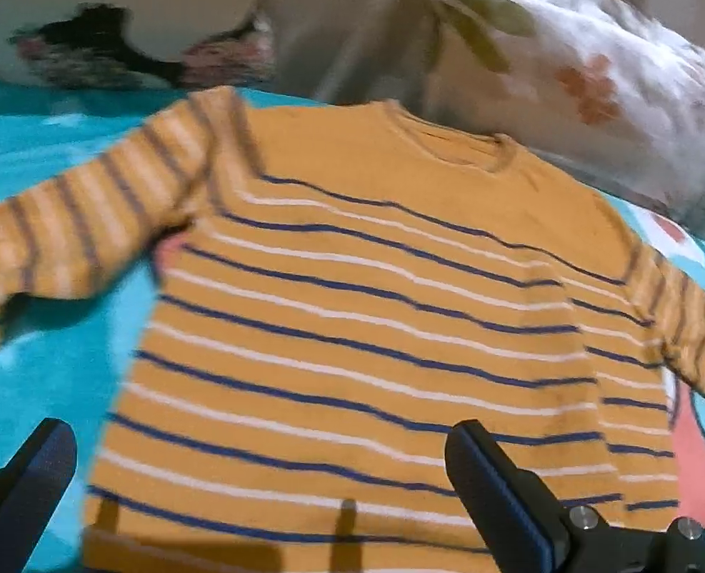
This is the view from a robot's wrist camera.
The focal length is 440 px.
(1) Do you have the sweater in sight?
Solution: yes
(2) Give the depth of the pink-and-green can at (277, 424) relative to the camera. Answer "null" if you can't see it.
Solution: null
